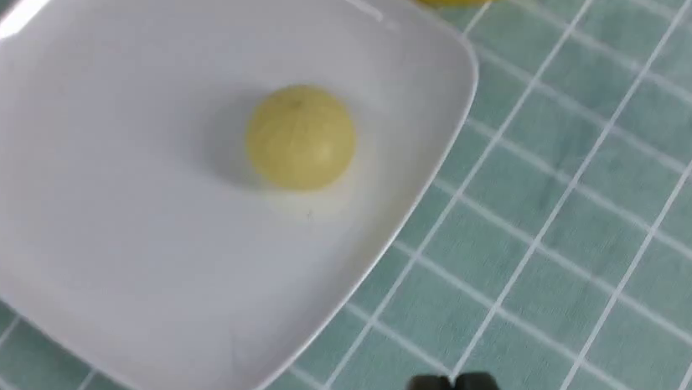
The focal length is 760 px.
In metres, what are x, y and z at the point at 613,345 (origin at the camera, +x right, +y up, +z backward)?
(0.131, -0.074, -0.359)

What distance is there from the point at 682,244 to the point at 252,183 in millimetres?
227

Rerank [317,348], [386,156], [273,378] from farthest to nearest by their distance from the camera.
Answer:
[386,156] → [317,348] → [273,378]

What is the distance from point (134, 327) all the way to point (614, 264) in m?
0.242

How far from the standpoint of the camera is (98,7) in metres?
0.457

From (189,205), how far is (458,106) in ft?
0.492

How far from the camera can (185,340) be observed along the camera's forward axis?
377 millimetres

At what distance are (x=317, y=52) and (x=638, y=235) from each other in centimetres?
20.4

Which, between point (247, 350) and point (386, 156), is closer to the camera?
point (247, 350)

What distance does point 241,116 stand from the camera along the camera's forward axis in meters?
0.427

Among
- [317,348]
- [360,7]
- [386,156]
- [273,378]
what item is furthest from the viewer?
[360,7]

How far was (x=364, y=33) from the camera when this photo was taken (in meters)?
0.439

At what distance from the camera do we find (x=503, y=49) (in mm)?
436

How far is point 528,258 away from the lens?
1.256 ft

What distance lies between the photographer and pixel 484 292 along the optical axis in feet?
1.239

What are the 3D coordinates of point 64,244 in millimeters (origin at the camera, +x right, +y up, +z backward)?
(-144, -26, -407)

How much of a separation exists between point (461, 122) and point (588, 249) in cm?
9.3

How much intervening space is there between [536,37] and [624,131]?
0.076 m

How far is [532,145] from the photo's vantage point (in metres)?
0.410

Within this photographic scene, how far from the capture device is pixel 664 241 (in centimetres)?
37.9

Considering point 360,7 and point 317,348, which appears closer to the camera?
point 317,348

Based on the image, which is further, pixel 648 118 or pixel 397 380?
pixel 648 118

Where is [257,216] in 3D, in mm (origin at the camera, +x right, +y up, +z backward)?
(-46, -12, -402)
